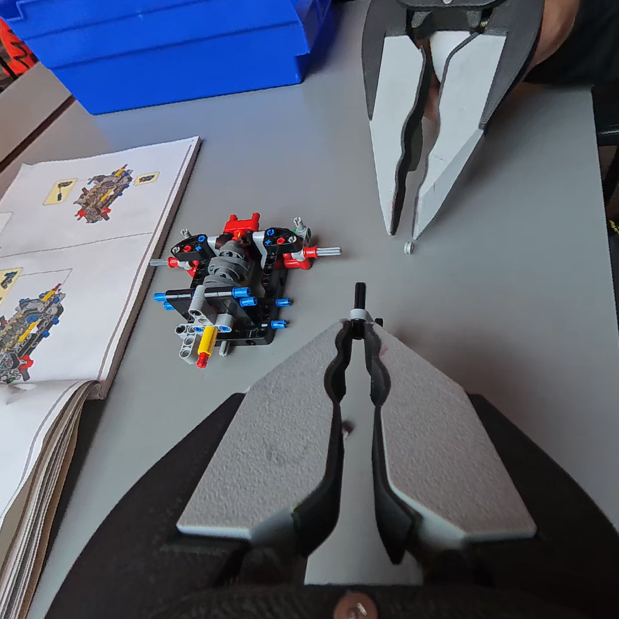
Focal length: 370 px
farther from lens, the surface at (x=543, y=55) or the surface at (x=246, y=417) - the surface at (x=543, y=55)
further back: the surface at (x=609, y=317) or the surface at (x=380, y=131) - the surface at (x=380, y=131)
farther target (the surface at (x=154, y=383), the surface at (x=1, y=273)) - the surface at (x=1, y=273)
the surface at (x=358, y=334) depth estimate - 14.2 centimeters
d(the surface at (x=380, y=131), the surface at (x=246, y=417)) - 19.6 centimeters
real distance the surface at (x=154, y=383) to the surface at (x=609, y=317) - 25.6 centimeters
